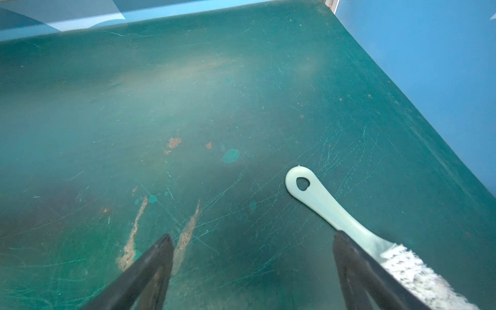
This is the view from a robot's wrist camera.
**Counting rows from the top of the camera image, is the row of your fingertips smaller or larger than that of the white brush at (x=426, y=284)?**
smaller

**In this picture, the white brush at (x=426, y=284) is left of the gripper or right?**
right

